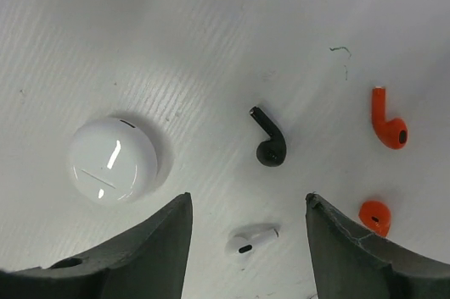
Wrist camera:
Operator: Approach-axis distance from fingertips to the black earbud at 271,151, please. Measure in centimetres. Format: JSON
Robot: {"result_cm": 3.2}
Operator: How far do the arm's fingertips sit from the orange-red earbud at 391,132 (centimetres)? Format: JSON
Robot: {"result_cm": 7.6}
Operator: Find the left/right offset of the black earbud at 271,151 relative to the tips of the gripper. Measure in centimetres. Format: JSON Use signs: + is right.
Robot: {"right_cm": 1.1}
